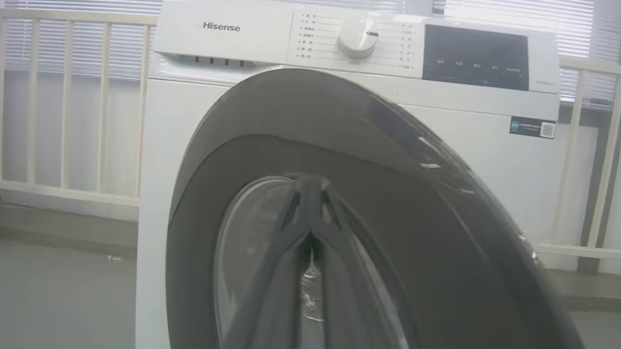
the dial width across: 57 mm
